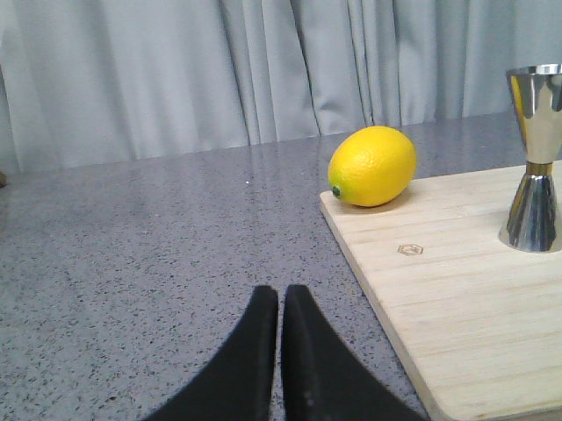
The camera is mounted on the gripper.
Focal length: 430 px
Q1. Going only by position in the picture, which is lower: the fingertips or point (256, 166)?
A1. the fingertips

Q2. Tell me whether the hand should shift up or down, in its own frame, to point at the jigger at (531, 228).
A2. down

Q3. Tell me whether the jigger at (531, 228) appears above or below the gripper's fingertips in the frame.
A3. above

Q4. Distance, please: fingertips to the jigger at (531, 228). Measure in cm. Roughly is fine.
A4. 24

